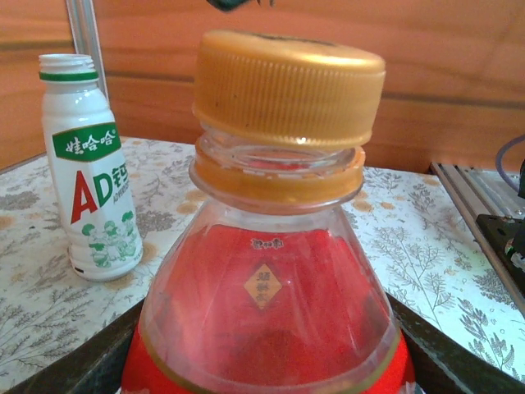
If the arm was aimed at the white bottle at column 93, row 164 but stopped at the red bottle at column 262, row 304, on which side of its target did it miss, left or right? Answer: Right.
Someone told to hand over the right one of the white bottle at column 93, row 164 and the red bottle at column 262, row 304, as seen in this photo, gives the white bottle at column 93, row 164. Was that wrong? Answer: Yes.
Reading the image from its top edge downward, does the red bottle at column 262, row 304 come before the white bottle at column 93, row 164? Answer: No.
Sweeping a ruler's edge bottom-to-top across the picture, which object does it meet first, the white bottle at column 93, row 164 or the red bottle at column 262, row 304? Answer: The red bottle.
